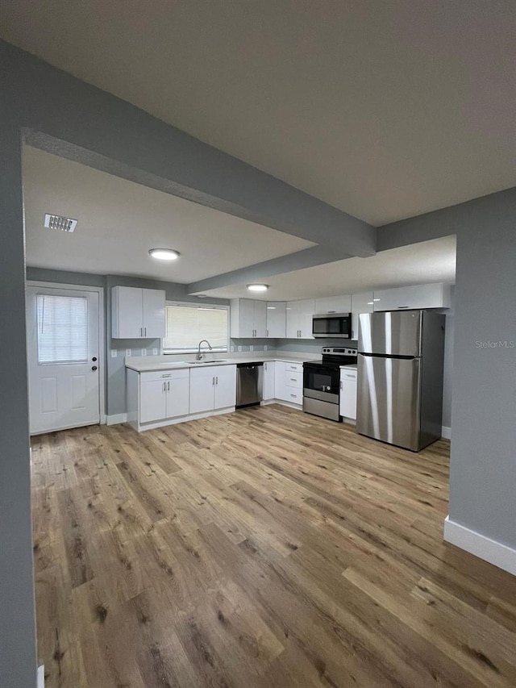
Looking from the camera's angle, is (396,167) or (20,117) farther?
(396,167)

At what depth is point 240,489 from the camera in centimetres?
266

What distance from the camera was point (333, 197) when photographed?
1831 mm

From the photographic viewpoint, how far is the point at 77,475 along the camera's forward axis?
2889 mm

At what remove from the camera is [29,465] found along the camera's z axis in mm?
981

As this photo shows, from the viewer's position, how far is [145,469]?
3014mm

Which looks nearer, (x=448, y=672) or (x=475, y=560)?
(x=448, y=672)

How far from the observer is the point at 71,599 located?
156 cm

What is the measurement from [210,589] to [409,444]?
9.55 ft

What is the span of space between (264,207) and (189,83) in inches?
25.7

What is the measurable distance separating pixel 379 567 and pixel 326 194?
2380 millimetres

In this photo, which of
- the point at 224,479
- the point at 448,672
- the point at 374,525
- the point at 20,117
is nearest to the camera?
the point at 20,117

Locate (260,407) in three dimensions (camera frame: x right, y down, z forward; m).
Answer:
(0.06, 1.26, 5.62)

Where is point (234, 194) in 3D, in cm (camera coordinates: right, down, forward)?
(-12, -76, 144)

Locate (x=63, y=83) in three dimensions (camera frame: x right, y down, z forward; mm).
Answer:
(-668, -894, 972)

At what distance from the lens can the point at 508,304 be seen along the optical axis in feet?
5.70

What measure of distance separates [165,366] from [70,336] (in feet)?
4.62

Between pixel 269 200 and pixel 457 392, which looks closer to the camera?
pixel 269 200

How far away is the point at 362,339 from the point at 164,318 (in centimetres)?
316

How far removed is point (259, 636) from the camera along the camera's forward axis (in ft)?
4.50

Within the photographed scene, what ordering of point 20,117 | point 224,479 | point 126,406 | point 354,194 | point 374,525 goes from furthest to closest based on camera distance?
point 126,406
point 224,479
point 374,525
point 354,194
point 20,117

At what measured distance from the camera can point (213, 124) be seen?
1.20 metres

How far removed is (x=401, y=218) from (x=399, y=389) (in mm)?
2265
